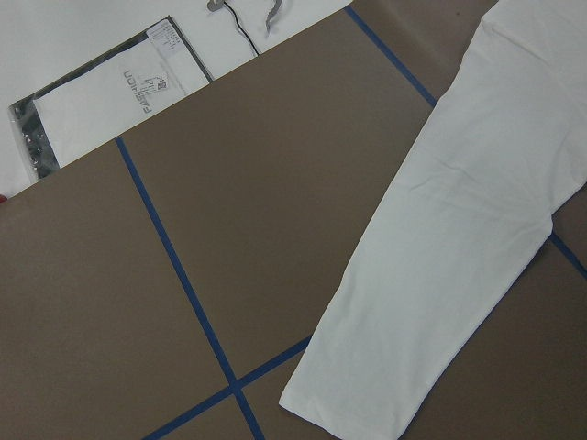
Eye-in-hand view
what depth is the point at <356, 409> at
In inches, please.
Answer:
About 18.1 in.
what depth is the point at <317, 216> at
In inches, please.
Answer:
About 21.4 in.
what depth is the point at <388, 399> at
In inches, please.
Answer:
About 18.0 in.
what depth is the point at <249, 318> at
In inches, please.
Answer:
About 20.1 in.
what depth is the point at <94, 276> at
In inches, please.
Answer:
About 22.0 in.
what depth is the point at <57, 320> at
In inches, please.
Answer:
About 21.4 in.
